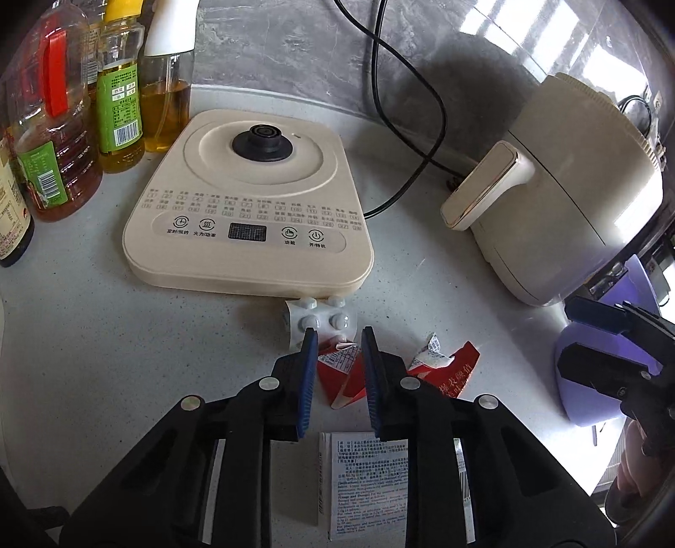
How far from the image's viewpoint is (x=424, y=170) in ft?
1.15

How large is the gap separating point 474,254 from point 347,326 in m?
0.21

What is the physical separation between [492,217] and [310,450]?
0.29m

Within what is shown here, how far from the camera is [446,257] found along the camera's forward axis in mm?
257

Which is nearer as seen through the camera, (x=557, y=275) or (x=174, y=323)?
(x=174, y=323)

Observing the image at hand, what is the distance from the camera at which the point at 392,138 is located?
30.7 centimetres

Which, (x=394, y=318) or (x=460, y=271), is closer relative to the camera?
(x=394, y=318)

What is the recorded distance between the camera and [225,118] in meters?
0.23

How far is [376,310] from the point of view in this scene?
0.19 metres

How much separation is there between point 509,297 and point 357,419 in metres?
0.24

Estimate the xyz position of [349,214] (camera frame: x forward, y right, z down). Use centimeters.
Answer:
(19.5, 0.9, -4.3)

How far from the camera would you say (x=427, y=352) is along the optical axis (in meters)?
0.13

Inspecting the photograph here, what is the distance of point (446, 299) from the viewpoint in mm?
221

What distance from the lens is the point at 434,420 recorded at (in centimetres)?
6.1

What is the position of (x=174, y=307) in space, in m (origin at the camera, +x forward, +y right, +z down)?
(0.138, -0.101, 0.023)

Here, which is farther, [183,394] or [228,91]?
[228,91]

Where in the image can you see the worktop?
(85, 337)

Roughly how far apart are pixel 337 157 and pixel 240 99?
14.3 cm
